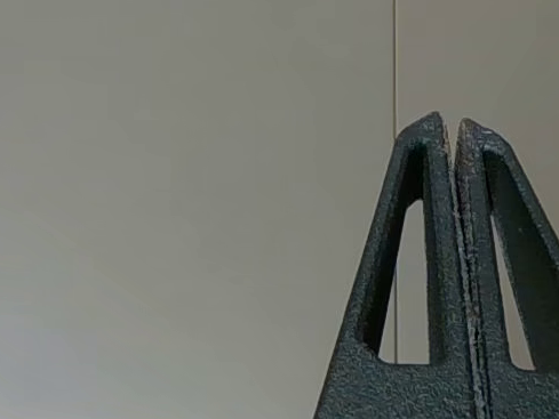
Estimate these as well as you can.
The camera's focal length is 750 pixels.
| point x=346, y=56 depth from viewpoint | 0.302 meters |
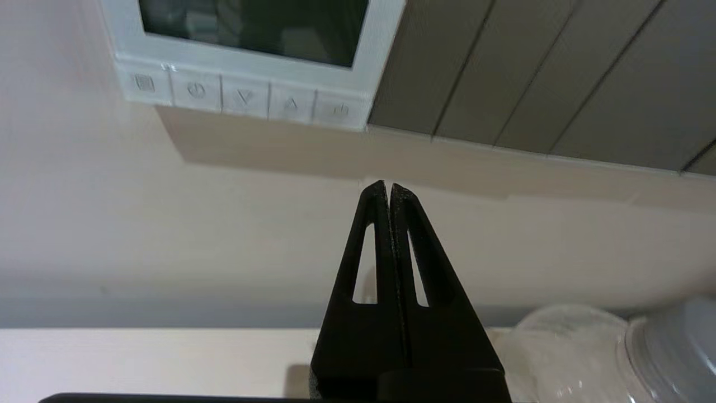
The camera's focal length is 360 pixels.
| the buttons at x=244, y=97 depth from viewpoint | 0.126 meters |
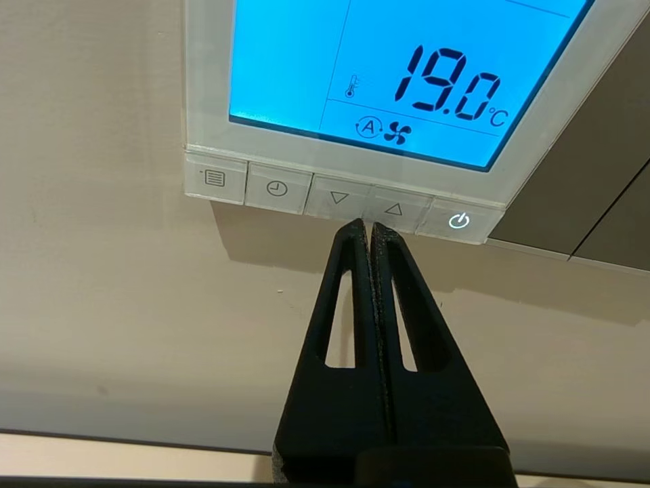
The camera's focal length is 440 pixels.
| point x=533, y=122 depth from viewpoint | 0.099 meters |
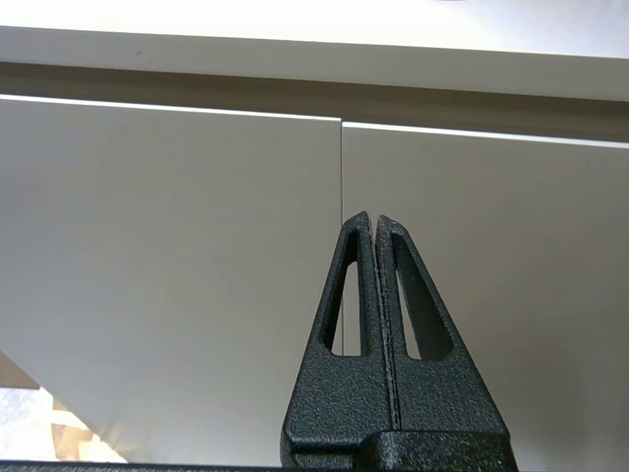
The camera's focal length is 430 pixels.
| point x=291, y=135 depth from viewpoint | 0.287 meters |
